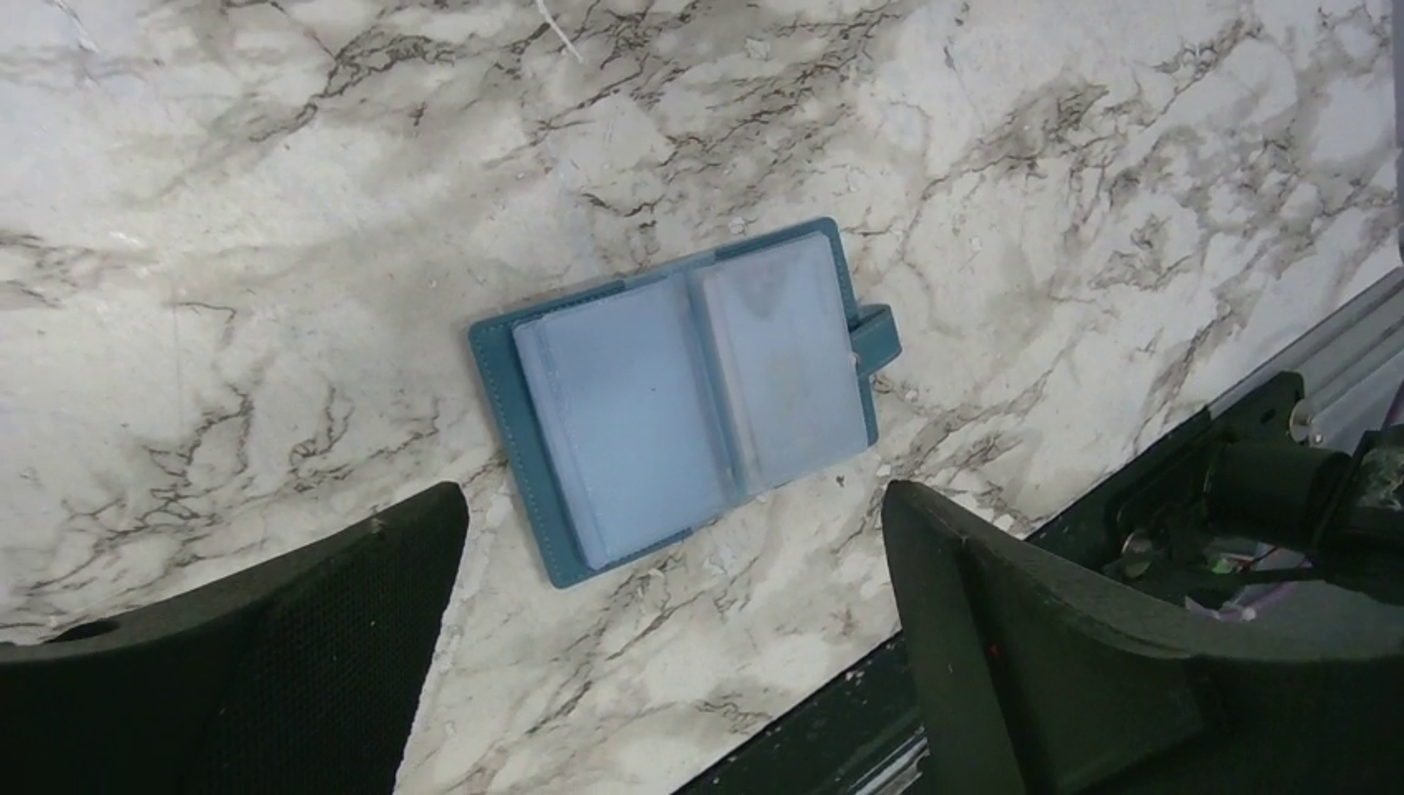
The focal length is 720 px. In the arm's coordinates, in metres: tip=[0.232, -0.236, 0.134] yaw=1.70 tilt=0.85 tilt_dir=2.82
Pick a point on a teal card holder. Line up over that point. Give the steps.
Teal card holder: pixel (679, 380)
Spot straight below the gripper: (540, 421)
Error right in the image ≈ 0.053 m
Error up in the image ≈ 0.011 m
Image right, in the arm's axes = (cos(yaw), sin(yaw)) = (cos(1.70), sin(1.70)) = (-0.129, 0.992)
Image up, in the arm's axes = (-sin(yaw), cos(yaw)) = (-0.992, -0.129)
Move = error right × image right + error up × image up = 0.053 × (-0.129, 0.992) + 0.011 × (-0.992, -0.129) = (-0.018, 0.051) m
Target = tip + move = (0.232, -0.236) + (-0.018, 0.051) = (0.214, -0.185) m
Distance to move = √((-0.018)² + 0.051²) = 0.054 m
Lined up before the move (within 0.02 m)? 0.054 ≥ 0.02, so no
